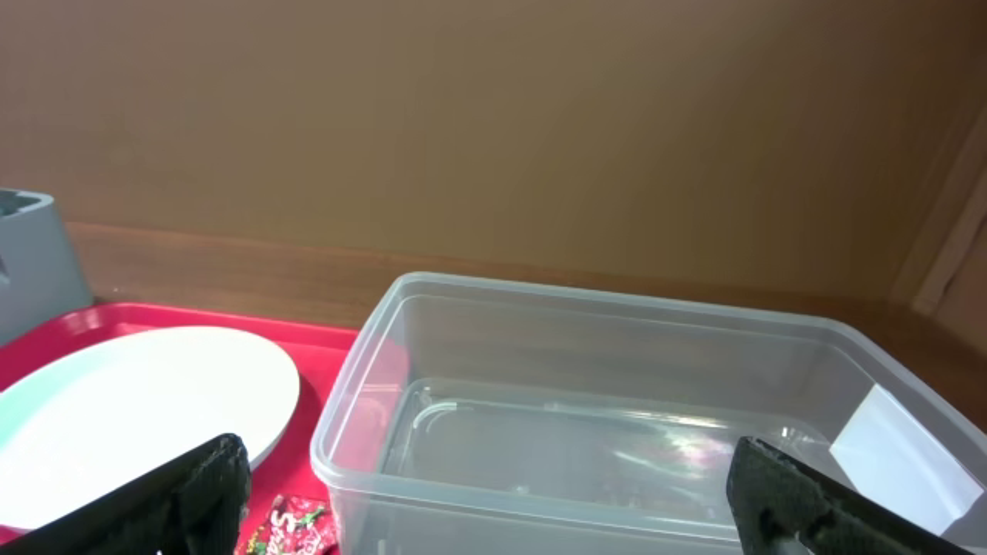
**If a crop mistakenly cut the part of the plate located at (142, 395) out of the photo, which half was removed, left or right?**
Left

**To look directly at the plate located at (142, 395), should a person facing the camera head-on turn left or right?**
Right

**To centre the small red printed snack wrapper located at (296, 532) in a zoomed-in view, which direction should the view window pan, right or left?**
Left

